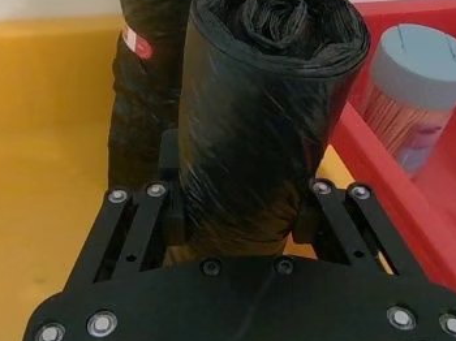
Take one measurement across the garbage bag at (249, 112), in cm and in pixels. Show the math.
Real span ≈ 4.1 cm
Edges: (180, 105), (335, 122)
Span in pixels = sqrt((335 - 180)^2 + (122 - 105)^2) = 156 px
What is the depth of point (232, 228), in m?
0.146
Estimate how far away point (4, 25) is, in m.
0.267
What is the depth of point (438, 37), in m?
0.283
